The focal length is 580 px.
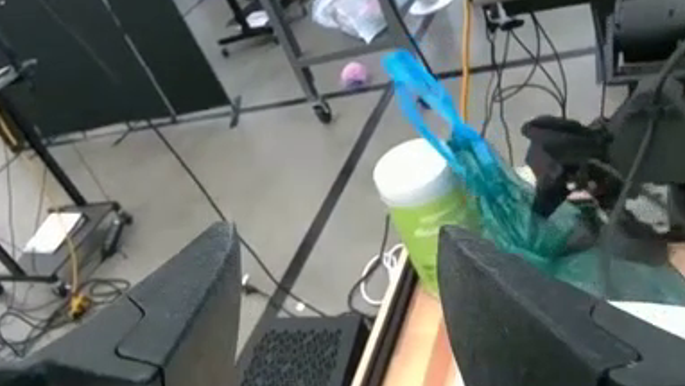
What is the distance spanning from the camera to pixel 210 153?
11.484 ft

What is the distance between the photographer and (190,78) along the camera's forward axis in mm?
3646

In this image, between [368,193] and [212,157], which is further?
[212,157]

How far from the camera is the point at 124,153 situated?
13.275 feet

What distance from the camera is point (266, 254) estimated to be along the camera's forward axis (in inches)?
96.98

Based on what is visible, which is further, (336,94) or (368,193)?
(336,94)

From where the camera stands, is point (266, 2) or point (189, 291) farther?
point (266, 2)

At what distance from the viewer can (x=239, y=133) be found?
3.554m

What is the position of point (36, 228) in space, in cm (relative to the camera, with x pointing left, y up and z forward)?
(174.8, -20.7, 320.3)

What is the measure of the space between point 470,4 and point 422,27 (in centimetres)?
242.0

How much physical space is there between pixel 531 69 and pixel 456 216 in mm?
2201

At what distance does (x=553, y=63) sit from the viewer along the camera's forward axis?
272.1cm

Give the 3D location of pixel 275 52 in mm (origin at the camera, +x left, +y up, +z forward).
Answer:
(540, 1114, 4534)

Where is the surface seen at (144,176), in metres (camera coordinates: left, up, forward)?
(1.265, 0.103, 3.616)

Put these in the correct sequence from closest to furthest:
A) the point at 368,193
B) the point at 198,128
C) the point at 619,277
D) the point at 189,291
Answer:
the point at 189,291 < the point at 619,277 < the point at 368,193 < the point at 198,128

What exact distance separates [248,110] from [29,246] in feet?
5.093

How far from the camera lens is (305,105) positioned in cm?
352.2

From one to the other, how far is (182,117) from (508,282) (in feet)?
13.442

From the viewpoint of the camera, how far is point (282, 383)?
1105 mm

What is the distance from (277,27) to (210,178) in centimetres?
93.4

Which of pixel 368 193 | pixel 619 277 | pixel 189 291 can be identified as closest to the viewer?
pixel 189 291

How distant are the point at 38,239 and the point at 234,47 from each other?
253.1 cm

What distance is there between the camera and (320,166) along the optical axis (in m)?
2.870
